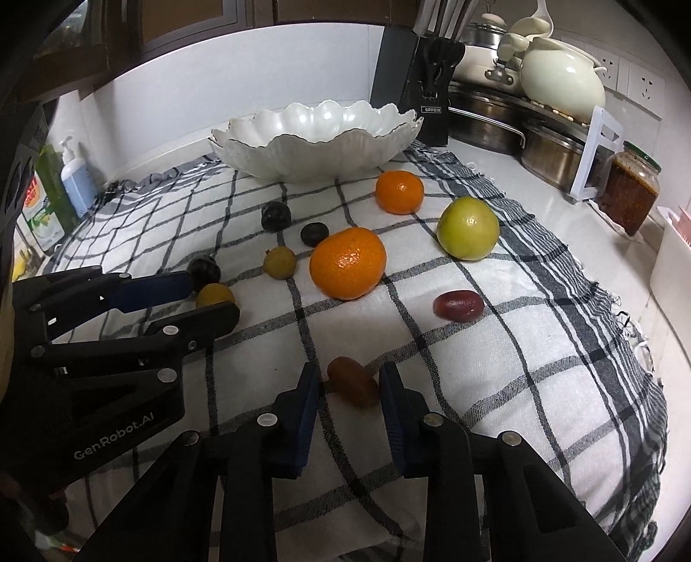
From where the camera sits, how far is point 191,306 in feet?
0.54

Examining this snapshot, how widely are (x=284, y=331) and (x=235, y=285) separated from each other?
59 millimetres

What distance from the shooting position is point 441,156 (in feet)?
1.13

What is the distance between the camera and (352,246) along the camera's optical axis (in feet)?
0.48

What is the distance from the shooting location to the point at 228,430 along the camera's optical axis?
0.11 m

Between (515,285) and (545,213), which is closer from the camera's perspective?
(515,285)

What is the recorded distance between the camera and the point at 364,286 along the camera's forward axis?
151mm

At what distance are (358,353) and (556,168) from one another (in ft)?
1.47

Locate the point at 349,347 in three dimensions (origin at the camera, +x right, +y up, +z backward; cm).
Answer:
(0.0, -2.7, -14.4)

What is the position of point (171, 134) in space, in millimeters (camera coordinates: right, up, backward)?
(-341, 312, -351)

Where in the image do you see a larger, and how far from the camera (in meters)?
(347,263), 0.145 meters

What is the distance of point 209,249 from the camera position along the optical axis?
0.687 ft

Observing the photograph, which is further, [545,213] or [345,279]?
[545,213]

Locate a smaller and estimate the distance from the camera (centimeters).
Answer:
(399, 191), 21.7 centimeters

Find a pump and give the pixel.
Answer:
[76,182]

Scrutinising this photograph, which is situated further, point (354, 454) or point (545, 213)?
point (545, 213)

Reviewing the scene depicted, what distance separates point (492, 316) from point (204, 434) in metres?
0.18

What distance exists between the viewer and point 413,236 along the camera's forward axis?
0.693ft

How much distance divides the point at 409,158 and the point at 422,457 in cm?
37.3

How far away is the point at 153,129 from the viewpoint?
1.064 ft
